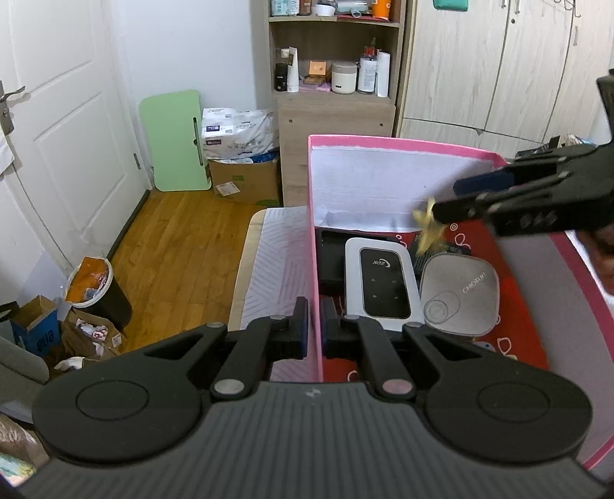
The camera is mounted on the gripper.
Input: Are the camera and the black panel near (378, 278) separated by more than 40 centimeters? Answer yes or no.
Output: No
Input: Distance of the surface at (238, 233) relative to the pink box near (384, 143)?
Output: 114.5 centimeters
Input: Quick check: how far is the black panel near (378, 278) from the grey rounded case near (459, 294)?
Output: 7.0 centimeters
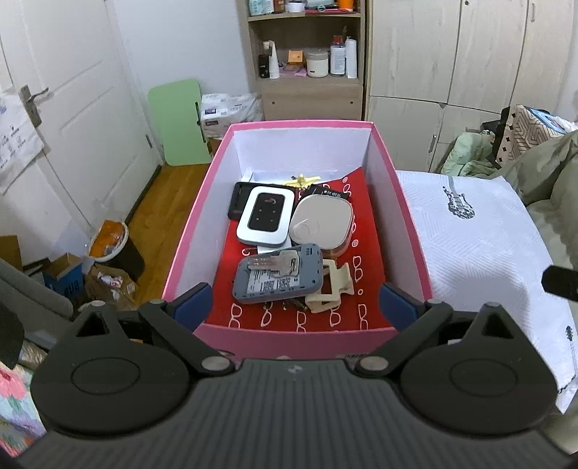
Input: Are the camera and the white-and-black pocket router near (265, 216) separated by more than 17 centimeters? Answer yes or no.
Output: Yes
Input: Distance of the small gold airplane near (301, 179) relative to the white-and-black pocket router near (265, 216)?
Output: 8.8 centimeters
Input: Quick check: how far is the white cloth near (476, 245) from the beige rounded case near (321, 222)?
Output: 24.1 centimeters
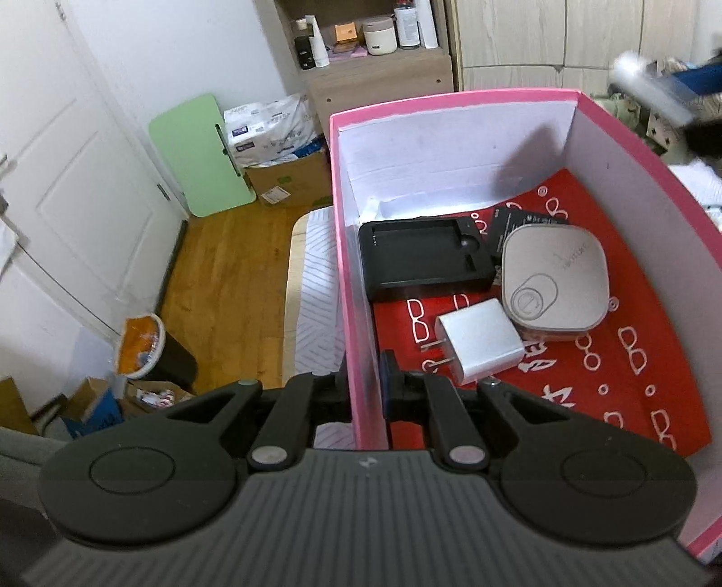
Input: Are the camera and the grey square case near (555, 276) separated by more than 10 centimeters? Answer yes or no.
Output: Yes
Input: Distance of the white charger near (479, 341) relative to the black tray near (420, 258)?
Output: 7.4 centimeters
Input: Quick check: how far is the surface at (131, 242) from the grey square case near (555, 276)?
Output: 146.5 centimeters
